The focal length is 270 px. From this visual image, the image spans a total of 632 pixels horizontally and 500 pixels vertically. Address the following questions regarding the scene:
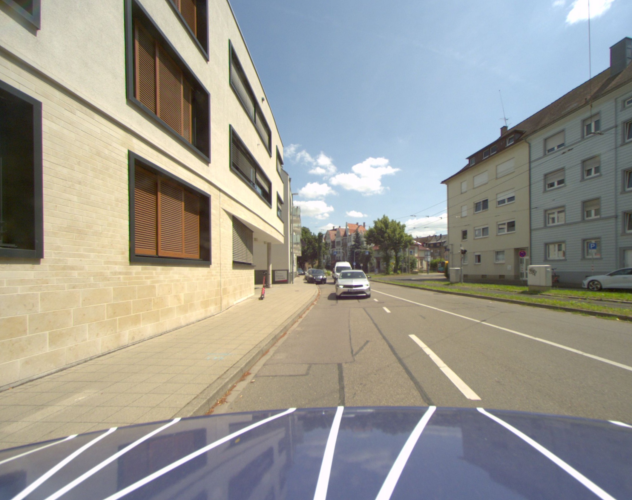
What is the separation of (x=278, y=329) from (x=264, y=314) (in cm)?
240

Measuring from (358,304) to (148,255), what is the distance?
8859mm

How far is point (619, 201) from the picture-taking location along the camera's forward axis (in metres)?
17.1

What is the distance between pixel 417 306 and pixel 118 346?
9989 millimetres

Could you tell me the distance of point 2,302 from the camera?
141 inches

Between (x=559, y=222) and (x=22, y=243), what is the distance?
30.1 m

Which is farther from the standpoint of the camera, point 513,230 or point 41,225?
point 513,230

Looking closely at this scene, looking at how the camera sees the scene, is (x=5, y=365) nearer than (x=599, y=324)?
Yes

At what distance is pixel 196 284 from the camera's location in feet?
25.0

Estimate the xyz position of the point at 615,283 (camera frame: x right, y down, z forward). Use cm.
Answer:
(1666, 184, 1349)

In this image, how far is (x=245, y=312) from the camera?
963cm

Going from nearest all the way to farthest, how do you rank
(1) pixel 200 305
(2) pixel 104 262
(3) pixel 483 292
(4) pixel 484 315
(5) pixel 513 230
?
(2) pixel 104 262 < (1) pixel 200 305 < (4) pixel 484 315 < (3) pixel 483 292 < (5) pixel 513 230

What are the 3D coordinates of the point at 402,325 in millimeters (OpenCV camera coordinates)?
(2519, 2187, 7522)

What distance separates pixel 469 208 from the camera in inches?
1261

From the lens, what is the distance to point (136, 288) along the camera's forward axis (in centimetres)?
557

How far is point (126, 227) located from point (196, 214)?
2.95 metres

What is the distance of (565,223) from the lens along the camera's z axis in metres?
20.8

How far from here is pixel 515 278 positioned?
2505 centimetres

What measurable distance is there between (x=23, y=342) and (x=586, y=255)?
28.8 m

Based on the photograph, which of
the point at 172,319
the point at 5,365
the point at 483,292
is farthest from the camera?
the point at 483,292

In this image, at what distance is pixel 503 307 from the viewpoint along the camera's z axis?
33.7 ft

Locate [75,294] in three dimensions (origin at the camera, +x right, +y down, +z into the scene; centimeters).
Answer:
(-358, 69, 441)
